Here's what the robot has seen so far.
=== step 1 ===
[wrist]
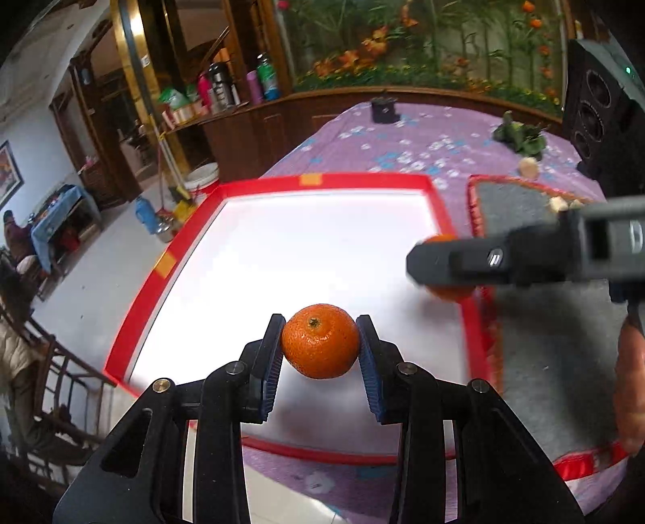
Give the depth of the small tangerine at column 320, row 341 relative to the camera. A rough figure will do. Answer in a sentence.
In camera coordinates, the small tangerine at column 320, row 341 has a depth of 98 millimeters.
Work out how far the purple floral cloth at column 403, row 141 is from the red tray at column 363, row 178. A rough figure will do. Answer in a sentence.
Measured in 3D, the distance from the purple floral cloth at column 403, row 141 to the red tray at column 363, row 178 is 232 millimeters.
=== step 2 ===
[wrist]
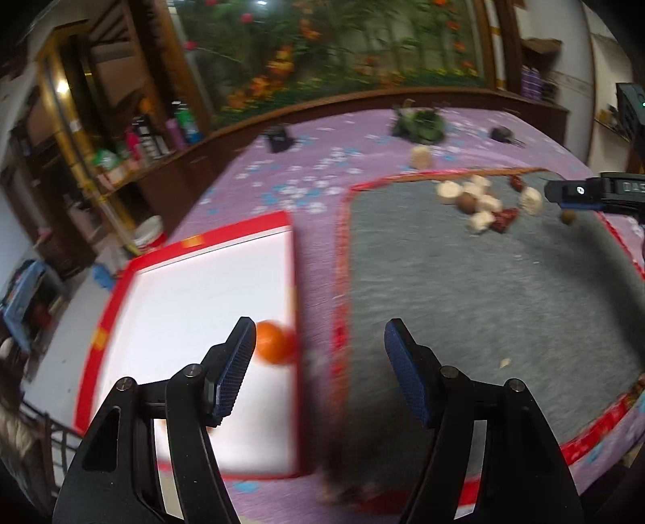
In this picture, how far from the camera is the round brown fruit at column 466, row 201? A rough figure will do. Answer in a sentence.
The round brown fruit at column 466, row 201 appears at a camera distance of 244 millimeters.
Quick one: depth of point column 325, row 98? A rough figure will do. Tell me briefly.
Point column 325, row 98 sits 1178 millimeters from the camera.
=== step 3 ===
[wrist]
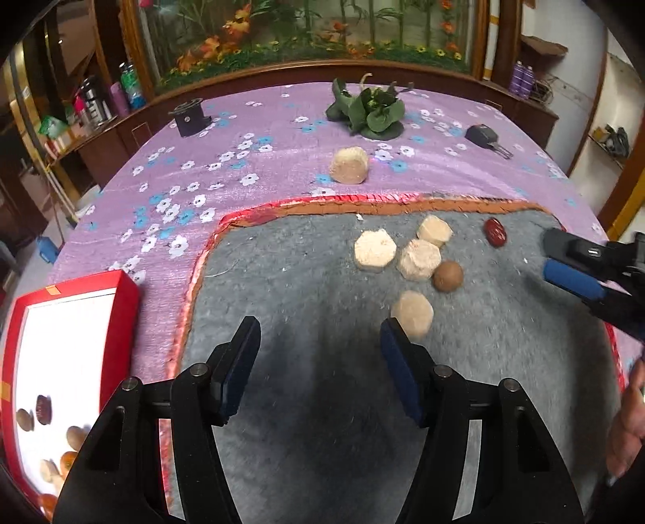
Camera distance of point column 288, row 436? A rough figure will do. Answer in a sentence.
Measured from the camera, point column 288, row 436 is 116 millimeters away.
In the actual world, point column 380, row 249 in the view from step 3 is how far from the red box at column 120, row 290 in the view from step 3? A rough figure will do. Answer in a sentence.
A straight line from point column 380, row 249 in the view from step 3 to the red box at column 120, row 290 in the view from step 3 would be 205 millimeters long.
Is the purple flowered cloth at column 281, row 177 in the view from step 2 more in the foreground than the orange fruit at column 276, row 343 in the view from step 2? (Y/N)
N.
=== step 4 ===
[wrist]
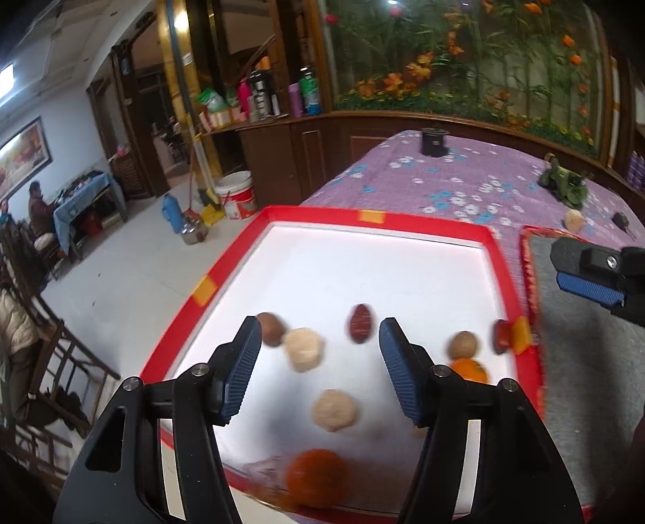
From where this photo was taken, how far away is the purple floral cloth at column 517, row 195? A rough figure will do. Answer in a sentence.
Seen from the camera, the purple floral cloth at column 517, row 195 lies at a depth of 337 millimeters.
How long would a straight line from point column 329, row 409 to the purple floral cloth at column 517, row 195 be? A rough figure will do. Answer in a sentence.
The distance of point column 329, row 409 from the purple floral cloth at column 517, row 195 is about 467 millimeters.
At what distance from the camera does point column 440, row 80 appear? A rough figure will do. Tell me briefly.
Point column 440, row 80 sits 973 millimeters from the camera.
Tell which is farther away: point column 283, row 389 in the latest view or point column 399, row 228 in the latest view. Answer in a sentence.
For point column 283, row 389 in the latest view versus point column 399, row 228 in the latest view, the deeper object is point column 399, row 228 in the latest view.
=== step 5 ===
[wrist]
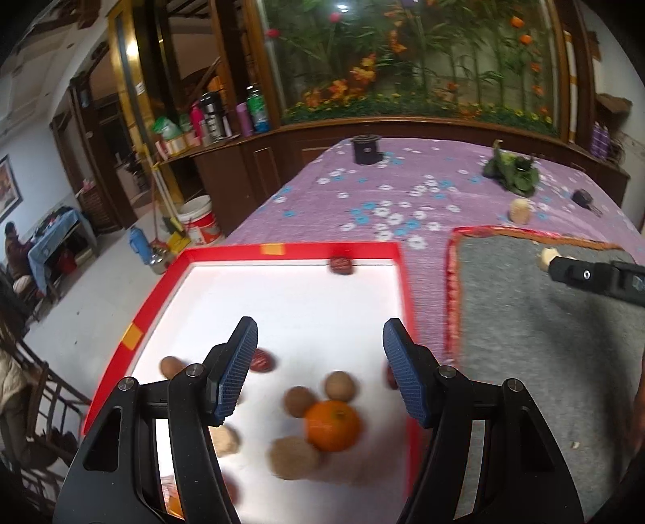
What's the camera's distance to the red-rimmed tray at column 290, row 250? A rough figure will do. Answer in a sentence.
The camera depth at the red-rimmed tray at column 290, row 250 is 272 millimeters.
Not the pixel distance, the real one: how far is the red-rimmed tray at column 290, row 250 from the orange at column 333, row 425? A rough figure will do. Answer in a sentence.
The distance separating the red-rimmed tray at column 290, row 250 and the orange at column 333, row 425 is roughly 190 millimeters.
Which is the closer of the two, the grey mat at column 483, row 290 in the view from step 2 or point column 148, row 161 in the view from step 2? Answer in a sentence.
In the comparison between the grey mat at column 483, row 290 in the view from step 2 and point column 148, row 161 in the view from step 2, the closer to the camera is the grey mat at column 483, row 290 in the view from step 2.
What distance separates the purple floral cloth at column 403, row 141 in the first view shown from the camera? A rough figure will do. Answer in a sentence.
The purple floral cloth at column 403, row 141 in the first view shown has a depth from the camera of 420 millimeters.
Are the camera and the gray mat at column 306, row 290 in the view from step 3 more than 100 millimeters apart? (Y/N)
Y.
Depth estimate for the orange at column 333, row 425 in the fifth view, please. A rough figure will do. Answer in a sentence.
The orange at column 333, row 425 in the fifth view has a depth from the camera of 118 millimeters.
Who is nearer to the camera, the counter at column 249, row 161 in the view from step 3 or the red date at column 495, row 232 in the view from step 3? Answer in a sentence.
Of the counter at column 249, row 161 in the view from step 3 and the red date at column 495, row 232 in the view from step 3, the camera is closer to the red date.
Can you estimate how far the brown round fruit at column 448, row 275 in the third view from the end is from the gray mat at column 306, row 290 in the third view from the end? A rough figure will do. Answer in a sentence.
Measured point to point, the gray mat at column 306, row 290 in the third view from the end and the brown round fruit at column 448, row 275 in the third view from the end are 99 millimeters apart.
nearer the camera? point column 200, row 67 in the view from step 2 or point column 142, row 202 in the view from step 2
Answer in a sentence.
Between point column 200, row 67 in the view from step 2 and point column 142, row 202 in the view from step 2, the lens is nearest to point column 200, row 67 in the view from step 2.
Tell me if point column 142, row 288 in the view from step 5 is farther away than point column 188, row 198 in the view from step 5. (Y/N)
N.
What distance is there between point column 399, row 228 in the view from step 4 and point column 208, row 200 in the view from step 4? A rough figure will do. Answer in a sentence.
A string stretched from point column 399, row 228 in the view from step 4 to point column 208, row 200 in the view from step 4 would measure 2237 millimeters.
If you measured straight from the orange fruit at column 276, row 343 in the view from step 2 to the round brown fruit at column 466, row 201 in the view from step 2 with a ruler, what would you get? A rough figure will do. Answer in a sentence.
The round brown fruit at column 466, row 201 in the view from step 2 lies at a distance from the orange fruit at column 276, row 343 in the view from step 2 of about 249 millimeters.
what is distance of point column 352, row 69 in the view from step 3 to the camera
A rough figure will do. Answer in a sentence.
Relative to the camera, point column 352, row 69 in the view from step 3 sits at a depth of 934 millimeters.
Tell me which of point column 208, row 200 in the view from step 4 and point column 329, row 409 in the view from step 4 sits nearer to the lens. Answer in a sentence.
Of point column 208, row 200 in the view from step 4 and point column 329, row 409 in the view from step 4, the camera is closer to point column 329, row 409 in the view from step 4.
